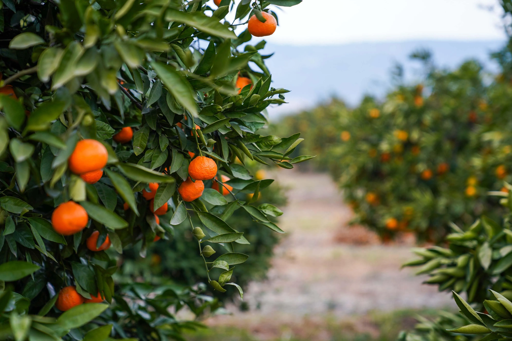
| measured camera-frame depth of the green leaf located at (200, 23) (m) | 0.890 |
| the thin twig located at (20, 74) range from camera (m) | 0.899 |
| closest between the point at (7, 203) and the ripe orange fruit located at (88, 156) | ripe orange fruit located at (88, 156) |
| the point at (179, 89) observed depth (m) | 0.882 |
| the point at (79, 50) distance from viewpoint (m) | 0.835 |
